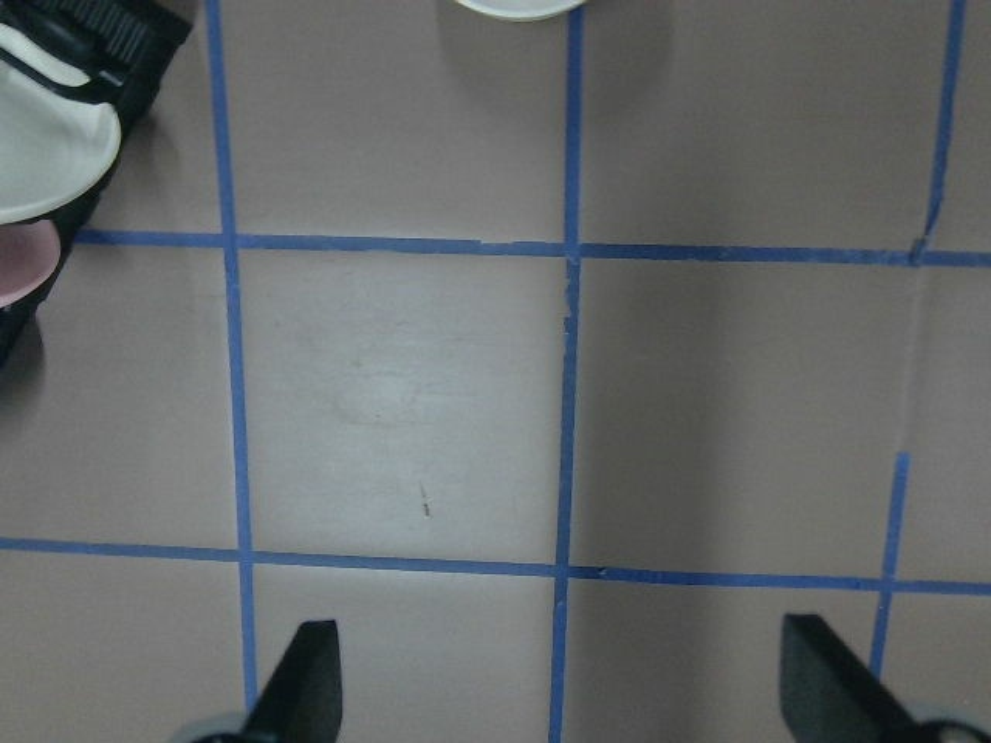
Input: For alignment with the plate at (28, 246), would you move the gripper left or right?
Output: Left.
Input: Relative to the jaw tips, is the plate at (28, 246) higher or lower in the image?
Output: Higher.
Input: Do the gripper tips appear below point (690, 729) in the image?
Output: No.
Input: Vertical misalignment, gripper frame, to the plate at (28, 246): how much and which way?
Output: 10.4 cm up.
